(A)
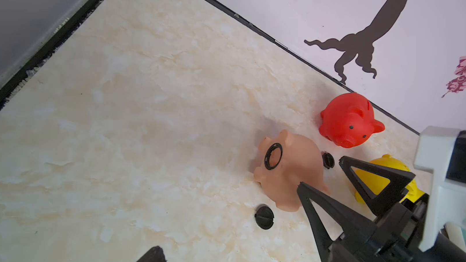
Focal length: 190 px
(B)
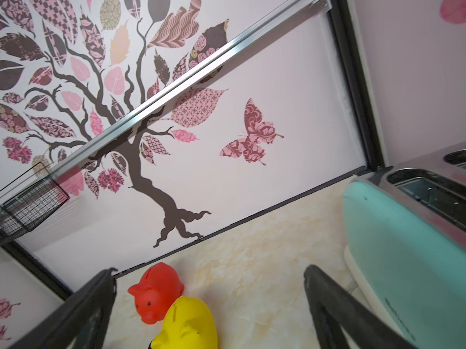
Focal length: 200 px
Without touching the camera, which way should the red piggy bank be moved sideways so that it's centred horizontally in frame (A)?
left
